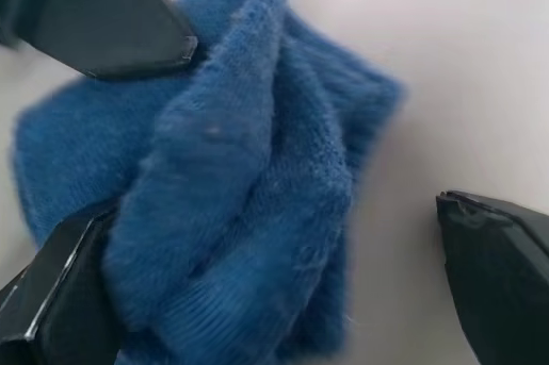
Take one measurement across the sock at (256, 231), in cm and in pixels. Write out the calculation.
Physical size: about 8.1 cm
Edges: (143, 80), (342, 346)
Apparent size = sqrt((342 - 143)^2 + (346 - 80)^2) = 332 px
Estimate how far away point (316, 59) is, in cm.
10.2
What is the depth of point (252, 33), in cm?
8.1
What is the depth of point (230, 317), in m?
0.07
